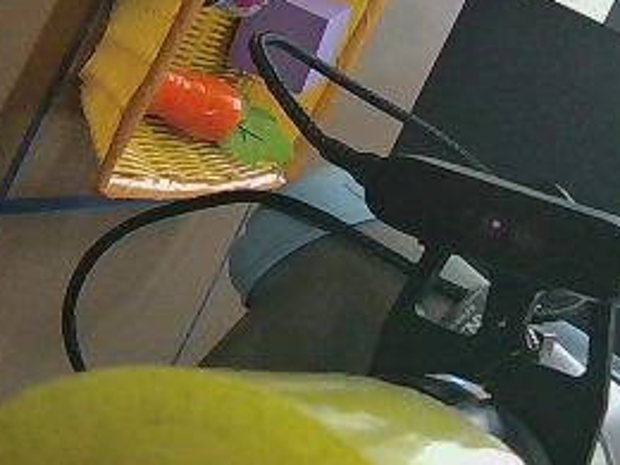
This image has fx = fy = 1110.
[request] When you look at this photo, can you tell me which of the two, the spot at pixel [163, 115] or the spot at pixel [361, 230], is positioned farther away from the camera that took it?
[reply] the spot at pixel [163, 115]
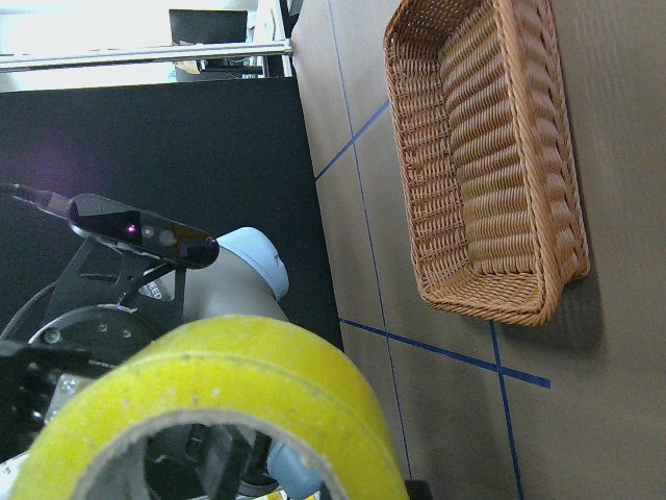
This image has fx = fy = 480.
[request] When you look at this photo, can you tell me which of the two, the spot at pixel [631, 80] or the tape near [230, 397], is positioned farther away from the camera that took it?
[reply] the spot at pixel [631, 80]
